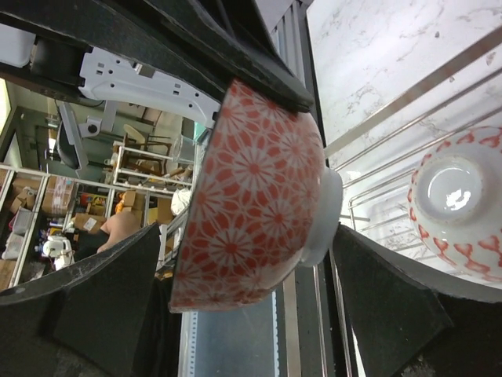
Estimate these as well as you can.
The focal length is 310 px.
Prompt: What's the real length of the pink-red patterned bowl @ (255, 208), longest dimension?
Options: 3 inches | 2 inches
Response: 3 inches

